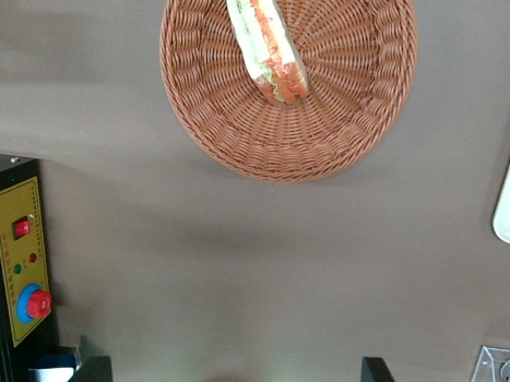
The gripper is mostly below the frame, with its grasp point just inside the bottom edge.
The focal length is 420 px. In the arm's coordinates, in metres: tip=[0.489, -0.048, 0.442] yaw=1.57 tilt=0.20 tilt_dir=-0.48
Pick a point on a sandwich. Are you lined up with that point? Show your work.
Sandwich: at (265, 36)
Where the gripper would land: (290, 161)
Gap right in the picture ≈ -0.025 m
Gap up in the picture ≈ 0.145 m
Picture right, in the arm's axes = (cos(yaw), sin(yaw)) = (cos(1.57), sin(1.57)) = (0.001, 1.000)
Picture up, in the arm's axes = (-sin(yaw), cos(yaw)) = (-1.000, 0.001)
Move = gap right × picture right + gap up × picture up = -0.025 × (0.001, 1.000) + 0.145 × (-1.000, 0.001) = (-0.145, -0.025) m
New position = tip + move = (0.489, -0.048) + (-0.145, -0.025) = (0.344, -0.073) m
Length of the move = √((-0.145)² + (-0.025)²) = 0.147 m
Lined up (within 0.02 m)? 0.147 ≥ 0.02, so no
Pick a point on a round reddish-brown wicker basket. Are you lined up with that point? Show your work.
Round reddish-brown wicker basket: at (345, 92)
Where the gripper would land: (290, 161)
Gap right in the picture ≈ 0.068 m
Gap up in the picture ≈ 0.084 m
Picture right, in the arm's axes = (cos(yaw), sin(yaw)) = (cos(1.57), sin(1.57)) = (0.001, 1.000)
Picture up, in the arm's axes = (-sin(yaw), cos(yaw)) = (-1.000, 0.001)
Move = gap right × picture right + gap up × picture up = 0.068 × (0.001, 1.000) + 0.084 × (-1.000, 0.001) = (-0.084, 0.068) m
New position = tip + move = (0.489, -0.048) + (-0.084, 0.068) = (0.405, 0.020) m
Length of the move = √((-0.084)² + 0.068²) = 0.108 m
Lined up (within 0.02 m)? 0.108 ≥ 0.02, so no
